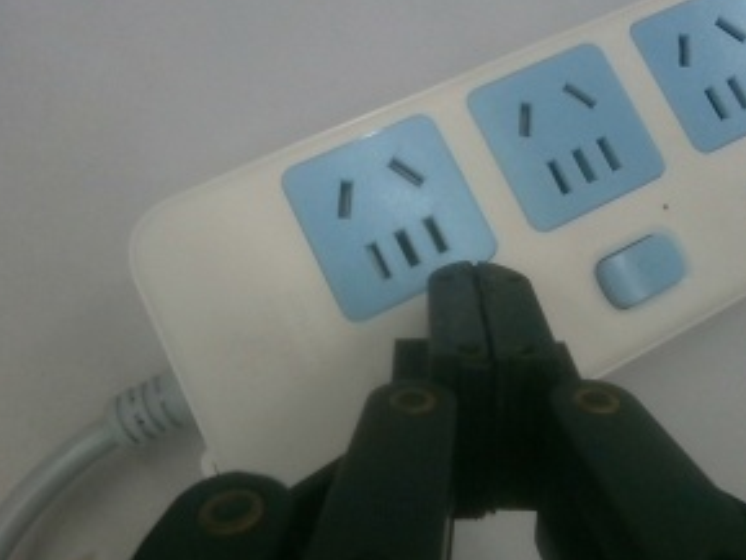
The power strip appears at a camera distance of 0.122 m.
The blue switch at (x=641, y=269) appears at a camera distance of 0.116 m.
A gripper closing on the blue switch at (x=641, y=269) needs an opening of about 0.012 m.
